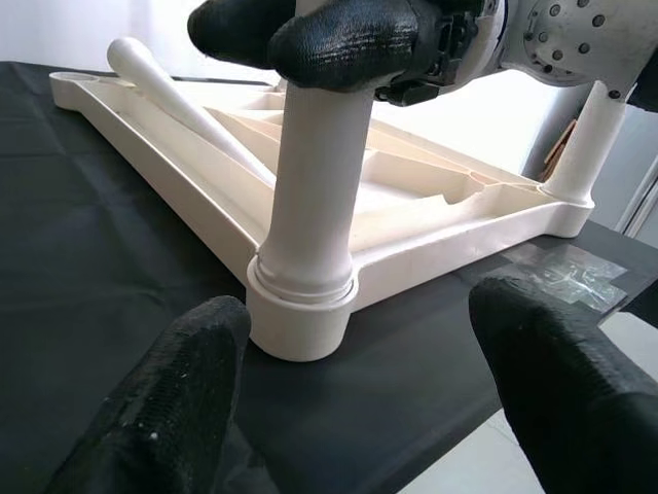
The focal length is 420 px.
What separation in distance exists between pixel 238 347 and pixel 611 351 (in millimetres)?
70

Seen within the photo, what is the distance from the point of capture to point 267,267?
19.1 cm

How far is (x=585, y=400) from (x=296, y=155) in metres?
0.128

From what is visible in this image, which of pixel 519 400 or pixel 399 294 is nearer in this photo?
pixel 519 400

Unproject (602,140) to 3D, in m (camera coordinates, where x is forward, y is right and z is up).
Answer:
(0.397, 0.259, 0.101)

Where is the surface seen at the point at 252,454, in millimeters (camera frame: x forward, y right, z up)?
(162, -31, -81)

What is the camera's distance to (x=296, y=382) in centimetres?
19.7

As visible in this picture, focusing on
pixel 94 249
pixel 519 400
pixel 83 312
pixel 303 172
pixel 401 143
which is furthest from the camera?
pixel 401 143

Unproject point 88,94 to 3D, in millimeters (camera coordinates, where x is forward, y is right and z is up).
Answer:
(425, -248, 155)

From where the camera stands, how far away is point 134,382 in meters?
0.063

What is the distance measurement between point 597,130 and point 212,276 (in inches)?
14.93

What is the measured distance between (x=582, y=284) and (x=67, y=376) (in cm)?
37.4

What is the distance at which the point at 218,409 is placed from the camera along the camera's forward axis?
0.079 m

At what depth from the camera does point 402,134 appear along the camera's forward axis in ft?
1.726

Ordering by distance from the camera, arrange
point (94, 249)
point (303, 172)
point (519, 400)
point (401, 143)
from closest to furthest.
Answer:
point (519, 400)
point (303, 172)
point (94, 249)
point (401, 143)

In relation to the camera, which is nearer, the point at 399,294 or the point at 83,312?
the point at 83,312

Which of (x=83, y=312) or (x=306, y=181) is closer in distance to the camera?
(x=306, y=181)

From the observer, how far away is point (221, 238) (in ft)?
0.819

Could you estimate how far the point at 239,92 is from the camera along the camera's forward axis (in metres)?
0.568

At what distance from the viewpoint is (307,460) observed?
165mm

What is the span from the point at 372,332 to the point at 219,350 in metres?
0.168

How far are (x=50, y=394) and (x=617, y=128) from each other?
0.474 m

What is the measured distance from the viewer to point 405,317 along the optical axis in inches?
10.21
